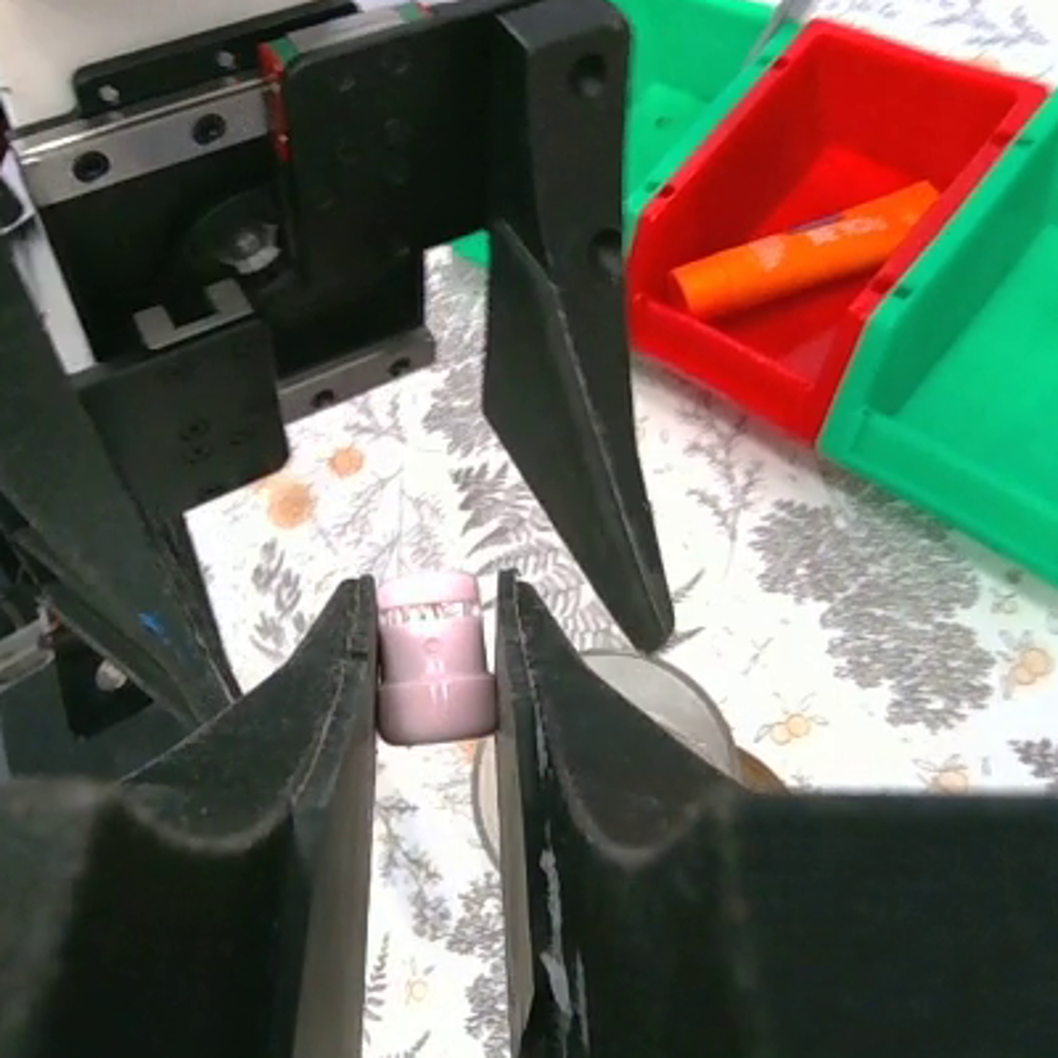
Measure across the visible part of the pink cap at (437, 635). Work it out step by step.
Actual span ≈ 2.0 cm
Endpoints: (437, 575), (437, 741)
Apparent span = 741 − 575 = 166 px
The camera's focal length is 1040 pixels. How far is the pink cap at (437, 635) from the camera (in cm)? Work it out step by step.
Depth = focal length × actual span / apparent span = 1040 × 2.0 / 166 = 12.5 cm
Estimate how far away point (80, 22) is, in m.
0.161
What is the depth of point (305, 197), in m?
0.182
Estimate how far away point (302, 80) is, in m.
0.165
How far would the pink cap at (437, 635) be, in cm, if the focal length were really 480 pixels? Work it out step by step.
Depth = focal length × actual span / apparent span = 480 × 2.0 / 166 = 5.8 cm
